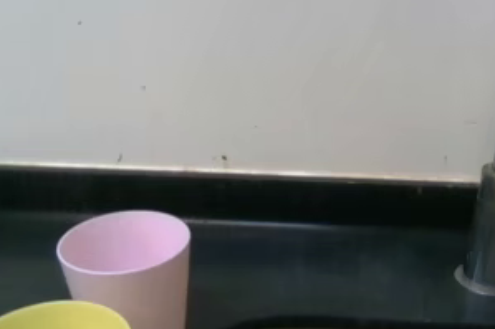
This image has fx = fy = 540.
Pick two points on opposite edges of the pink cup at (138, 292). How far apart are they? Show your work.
Real span ~ 6.6 cm
Opposite edges: (70, 292), (186, 292)
Span in the image = 186 - 70 = 116 px
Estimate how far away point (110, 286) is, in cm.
29.5
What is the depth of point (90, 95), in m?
0.49
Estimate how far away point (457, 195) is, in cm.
49.3
